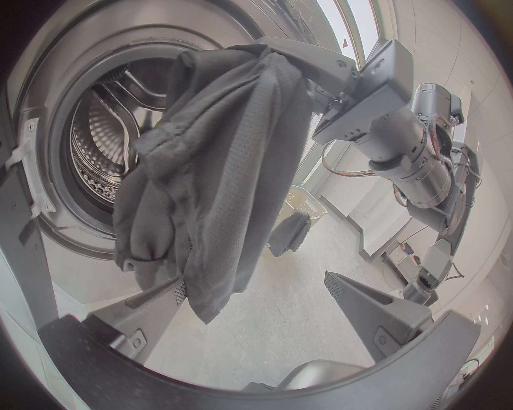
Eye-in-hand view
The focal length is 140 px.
Please estimate the real-world length of the garment located at (291, 231), taking its longest visible dimension.
24.8 cm
Where along the depth axis is the garment located at (291, 231), counting from the camera?
60.0 cm
